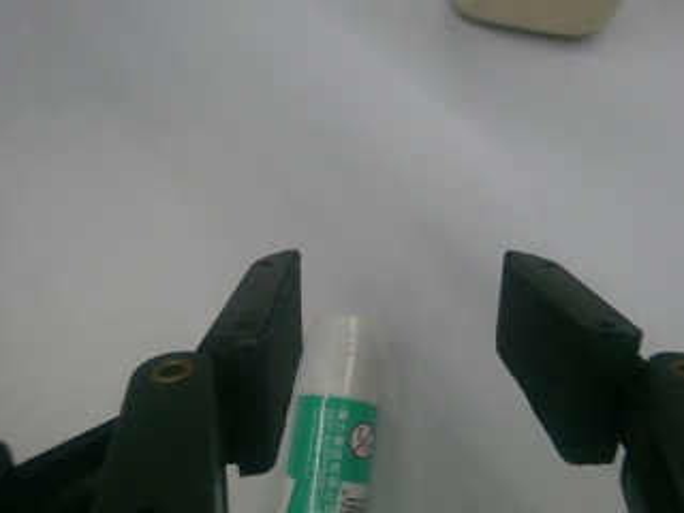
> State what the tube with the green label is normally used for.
It is normally used for sticking paper and similar materials together.
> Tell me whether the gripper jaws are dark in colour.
Yes, the gripper jaws are dark.
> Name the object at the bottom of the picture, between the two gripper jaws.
A glue stick
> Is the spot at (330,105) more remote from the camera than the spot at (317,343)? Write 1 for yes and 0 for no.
1
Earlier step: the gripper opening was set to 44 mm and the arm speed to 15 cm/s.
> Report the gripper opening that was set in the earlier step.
The gripper opening was set to 44 mm.
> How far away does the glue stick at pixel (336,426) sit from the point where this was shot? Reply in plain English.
Looks like 129 mm.
